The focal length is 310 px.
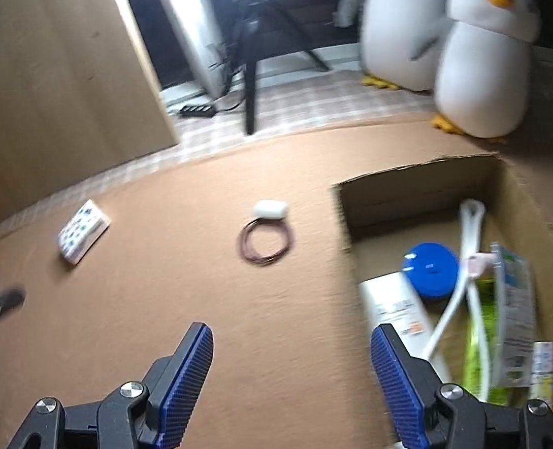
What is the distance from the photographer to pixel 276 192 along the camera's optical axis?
342 mm

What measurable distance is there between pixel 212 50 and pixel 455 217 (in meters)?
0.416

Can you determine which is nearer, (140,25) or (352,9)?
(352,9)

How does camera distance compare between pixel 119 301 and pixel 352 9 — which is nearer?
pixel 119 301

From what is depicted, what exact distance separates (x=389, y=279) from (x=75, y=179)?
0.516 metres

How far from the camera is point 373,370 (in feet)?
0.715

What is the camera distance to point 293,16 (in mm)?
445

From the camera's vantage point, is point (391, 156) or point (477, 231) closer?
point (477, 231)

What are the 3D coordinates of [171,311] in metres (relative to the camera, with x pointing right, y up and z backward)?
(-0.104, -0.085, -0.288)

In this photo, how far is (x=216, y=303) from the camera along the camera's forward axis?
282mm

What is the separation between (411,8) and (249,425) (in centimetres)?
48.5

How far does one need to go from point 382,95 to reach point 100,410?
1.537 ft

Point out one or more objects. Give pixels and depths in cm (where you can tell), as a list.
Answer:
- tripod [251,57]: 36.6 cm
- brown hair-tie ring [266,241]
- small white case [270,208]: 31.6 cm
- white tube [396,311]: 21.1 cm
- blue lid [430,270]: 23.0 cm

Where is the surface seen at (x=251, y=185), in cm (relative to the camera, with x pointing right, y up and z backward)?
(-2.9, 4.5, -35.7)

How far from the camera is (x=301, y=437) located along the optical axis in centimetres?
20.0

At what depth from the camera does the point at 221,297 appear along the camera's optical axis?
0.935 ft

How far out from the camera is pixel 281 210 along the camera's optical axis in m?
0.313

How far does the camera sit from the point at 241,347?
9.97 inches
